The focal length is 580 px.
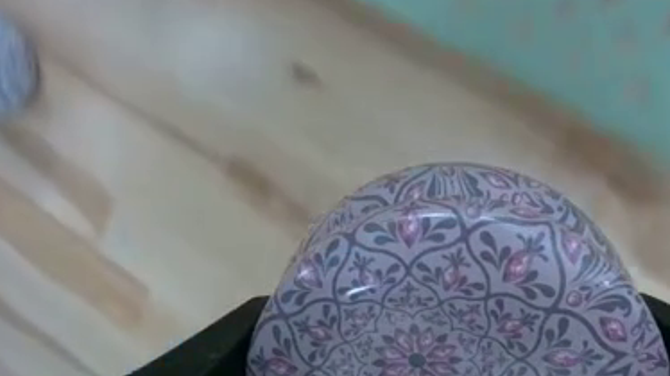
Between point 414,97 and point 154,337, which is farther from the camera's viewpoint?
point 154,337

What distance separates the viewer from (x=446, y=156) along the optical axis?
292 millimetres

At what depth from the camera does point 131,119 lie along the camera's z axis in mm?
378

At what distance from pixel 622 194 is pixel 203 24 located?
9.57 inches

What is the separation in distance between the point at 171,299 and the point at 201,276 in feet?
0.100

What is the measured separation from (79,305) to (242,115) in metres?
0.190

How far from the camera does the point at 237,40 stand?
33.7cm

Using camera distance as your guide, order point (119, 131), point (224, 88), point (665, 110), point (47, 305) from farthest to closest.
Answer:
1. point (47, 305)
2. point (119, 131)
3. point (224, 88)
4. point (665, 110)

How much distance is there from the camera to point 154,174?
37.5cm

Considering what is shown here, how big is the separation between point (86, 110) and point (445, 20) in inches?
11.96

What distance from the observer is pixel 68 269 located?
41.9 cm

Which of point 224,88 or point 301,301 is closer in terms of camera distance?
point 301,301

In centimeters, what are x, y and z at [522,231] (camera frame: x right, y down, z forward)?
(2.4, 0.6, 7.2)

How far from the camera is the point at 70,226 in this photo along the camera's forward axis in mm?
413

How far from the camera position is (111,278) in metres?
0.403

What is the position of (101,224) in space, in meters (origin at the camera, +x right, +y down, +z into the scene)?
(-0.151, 0.025, 0.401)

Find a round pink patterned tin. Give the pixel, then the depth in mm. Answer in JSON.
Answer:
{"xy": [459, 355], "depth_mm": 75}

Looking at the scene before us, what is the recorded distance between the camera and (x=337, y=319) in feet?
0.257
